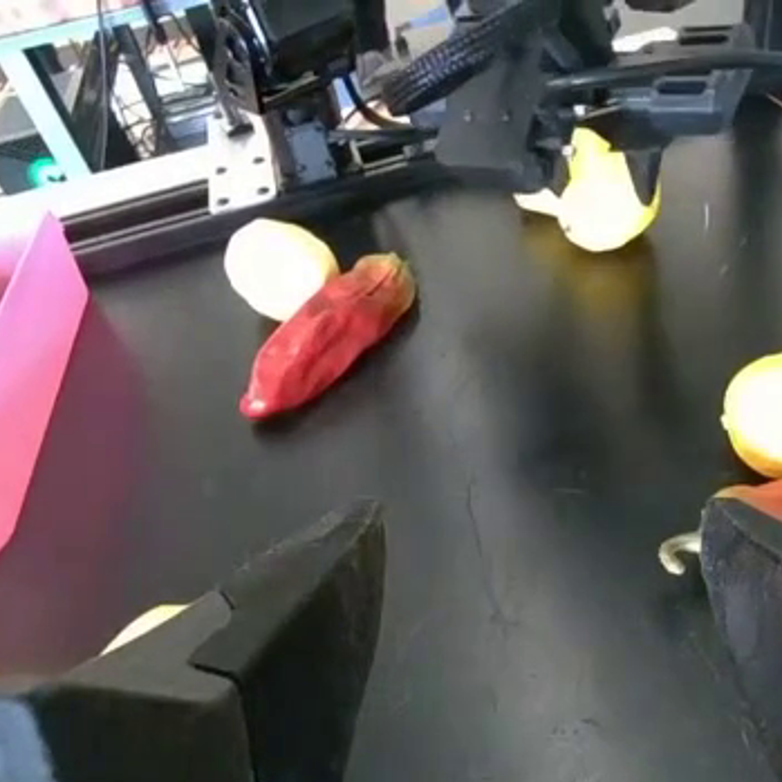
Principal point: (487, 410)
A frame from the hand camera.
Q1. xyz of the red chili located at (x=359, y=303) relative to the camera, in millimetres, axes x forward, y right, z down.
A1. (400, -70, -58)

